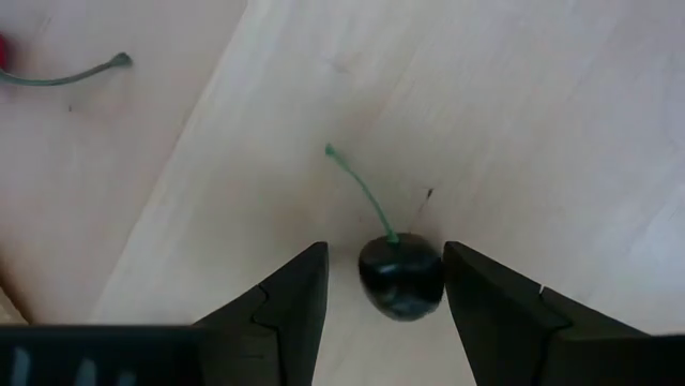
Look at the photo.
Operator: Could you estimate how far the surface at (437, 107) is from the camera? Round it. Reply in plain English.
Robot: Measured from the camera, the surface at (437, 107) is 10 cm away.
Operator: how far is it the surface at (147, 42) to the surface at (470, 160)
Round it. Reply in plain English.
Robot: The direct distance between the surface at (147, 42) and the surface at (470, 160) works out to 10 cm.
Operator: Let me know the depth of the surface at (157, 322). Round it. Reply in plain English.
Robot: The camera sees the surface at (157, 322) at a depth of 11 cm.
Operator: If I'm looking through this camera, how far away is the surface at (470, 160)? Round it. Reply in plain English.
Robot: Seen from the camera, the surface at (470, 160) lies at a depth of 11 cm.
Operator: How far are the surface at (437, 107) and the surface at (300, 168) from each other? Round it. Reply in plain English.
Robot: As the crow flies, the surface at (437, 107) to the surface at (300, 168) is 5 cm.
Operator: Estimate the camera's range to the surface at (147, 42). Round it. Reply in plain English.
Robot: From the lens, the surface at (147, 42) is about 10 cm away.
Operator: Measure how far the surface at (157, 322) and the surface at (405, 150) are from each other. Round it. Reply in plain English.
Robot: The actual distance between the surface at (157, 322) and the surface at (405, 150) is close to 10 cm.
